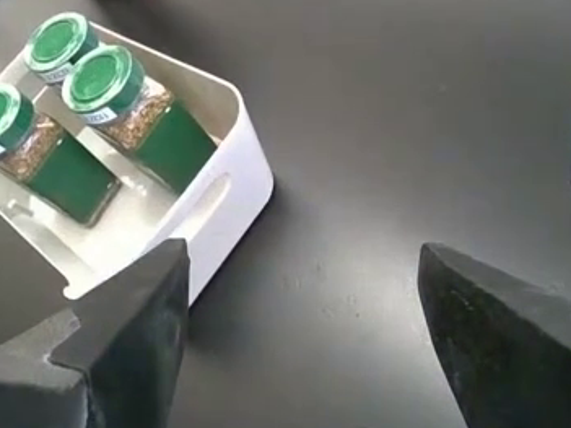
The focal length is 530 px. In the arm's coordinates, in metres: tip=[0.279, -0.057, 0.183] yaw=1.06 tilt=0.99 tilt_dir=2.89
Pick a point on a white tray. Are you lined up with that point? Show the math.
White tray: at (209, 217)
Spot straight below the gripper: (415, 403)
Gap right in the image ≈ -0.088 m
Gap up in the image ≈ 0.089 m
Image right, in the arm's axes = (cos(yaw), sin(yaw)) = (cos(1.06), sin(1.06)) = (0.489, 0.872)
Image up, in the arm's axes = (-sin(yaw), cos(yaw)) = (-0.872, 0.489)
Move = gap right × image right + gap up × image up = -0.088 × (0.489, 0.872) + 0.089 × (-0.872, 0.489) = (-0.121, -0.033) m
New position = tip + move = (0.279, -0.057) + (-0.121, -0.033) = (0.158, -0.090) m
Length of the move = √((-0.121)² + (-0.033)²) = 0.125 m
Lined up (within 0.02 m)? 0.125 ≥ 0.02, so no
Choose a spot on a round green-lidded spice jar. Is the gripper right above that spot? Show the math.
Round green-lidded spice jar: at (64, 38)
Spot straight below the gripper: (415, 403)
Gap right in the image ≈ -0.155 m
Gap up in the image ≈ 0.186 m
Image right, in the arm's axes = (cos(yaw), sin(yaw)) = (cos(1.06), sin(1.06)) = (0.489, 0.872)
Image up, in the arm's axes = (-sin(yaw), cos(yaw)) = (-0.872, 0.489)
Move = gap right × image right + gap up × image up = -0.155 × (0.489, 0.872) + 0.186 × (-0.872, 0.489) = (-0.238, -0.044) m
New position = tip + move = (0.279, -0.057) + (-0.238, -0.044) = (0.041, -0.101) m
Length of the move = √((-0.238)² + (-0.044)²) = 0.242 m
Lined up (within 0.02 m)? 0.242 ≥ 0.02, so no
